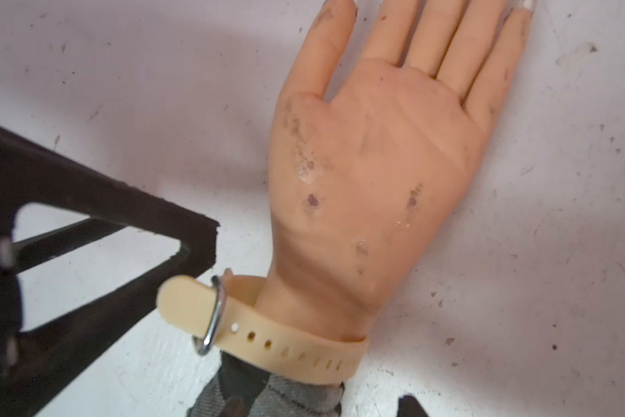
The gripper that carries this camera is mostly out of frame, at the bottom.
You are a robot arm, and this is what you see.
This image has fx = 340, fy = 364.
delta to the metal buckle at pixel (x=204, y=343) (gripper frame) (m; use signs: + is left and up and forward) = (0.041, 0.008, 0.017)
the cream strap lateral offset from the gripper axis (m; use signs: + is left) = 0.011
the cream strap forward offset from the gripper tips along the tool axis (m) = 0.022
